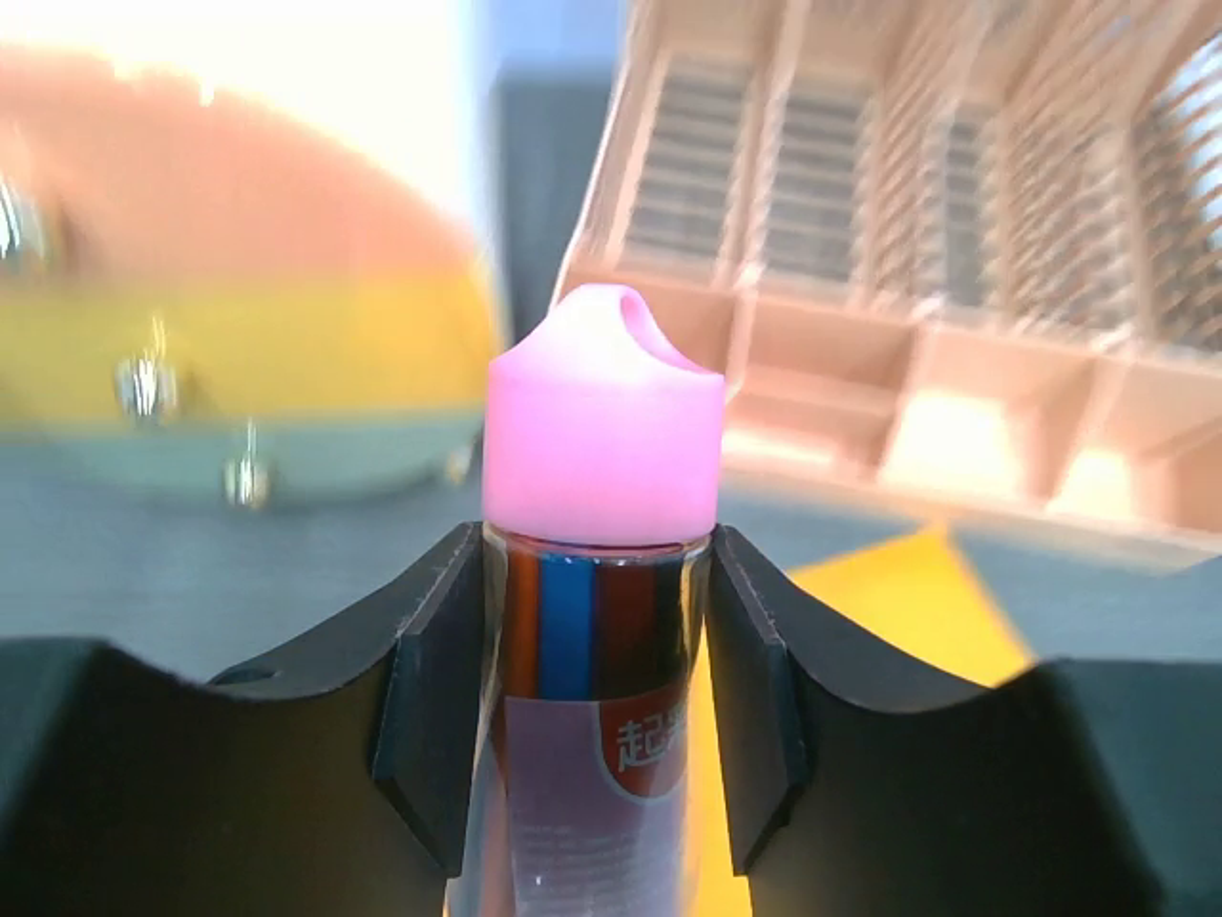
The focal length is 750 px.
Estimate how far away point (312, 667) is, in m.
0.08
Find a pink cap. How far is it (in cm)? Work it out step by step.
Location: (604, 419)
Endpoints: (487, 407), (721, 423)
Span in the image = √((721 - 487)² + (423 - 407)²) = 235 px
Real span ≈ 4.0 cm
Distance from the camera = focal length × real span / span in the image = 750 × 4.0 / 235 = 12.8 cm
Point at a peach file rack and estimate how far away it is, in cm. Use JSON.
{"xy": [930, 218], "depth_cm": 45.2}
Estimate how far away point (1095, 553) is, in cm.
37.4
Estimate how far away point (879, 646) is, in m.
0.09
